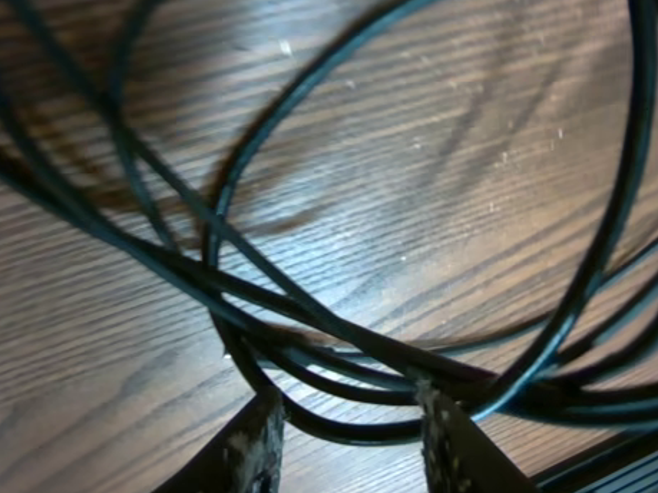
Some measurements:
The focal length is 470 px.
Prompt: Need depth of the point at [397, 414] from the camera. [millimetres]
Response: 211 millimetres

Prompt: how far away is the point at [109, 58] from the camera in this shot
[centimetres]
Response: 11 centimetres

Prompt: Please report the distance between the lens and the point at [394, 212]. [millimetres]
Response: 153 millimetres

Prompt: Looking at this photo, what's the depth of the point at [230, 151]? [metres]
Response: 0.13 metres

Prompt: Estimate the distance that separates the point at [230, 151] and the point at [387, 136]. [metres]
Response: 0.05 metres

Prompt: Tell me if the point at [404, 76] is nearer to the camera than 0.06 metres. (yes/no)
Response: no

